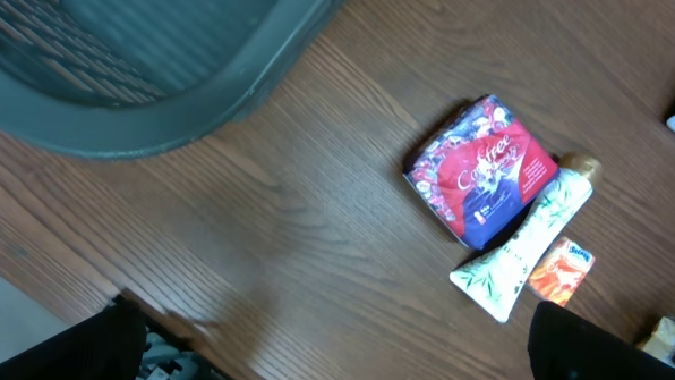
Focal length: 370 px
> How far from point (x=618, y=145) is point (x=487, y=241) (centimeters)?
24.2 centimeters
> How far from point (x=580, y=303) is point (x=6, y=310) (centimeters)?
66.8 centimeters
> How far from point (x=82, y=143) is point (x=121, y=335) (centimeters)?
13.2 centimeters
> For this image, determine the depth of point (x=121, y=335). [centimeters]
8.0 centimeters
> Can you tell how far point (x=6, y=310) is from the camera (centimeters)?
37.7 centimeters
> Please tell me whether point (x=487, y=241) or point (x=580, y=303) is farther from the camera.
point (x=580, y=303)
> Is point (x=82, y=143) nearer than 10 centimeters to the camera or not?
nope
